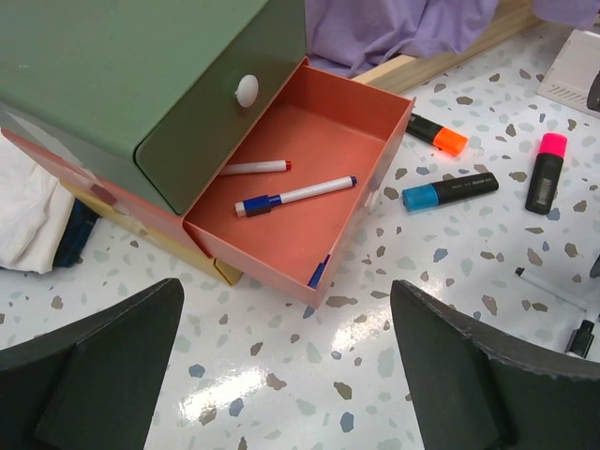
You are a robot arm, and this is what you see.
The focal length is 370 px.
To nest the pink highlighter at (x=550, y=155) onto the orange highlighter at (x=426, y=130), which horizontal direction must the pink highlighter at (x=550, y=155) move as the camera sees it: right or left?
left
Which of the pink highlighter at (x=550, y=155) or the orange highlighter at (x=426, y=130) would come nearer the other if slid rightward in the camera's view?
the orange highlighter
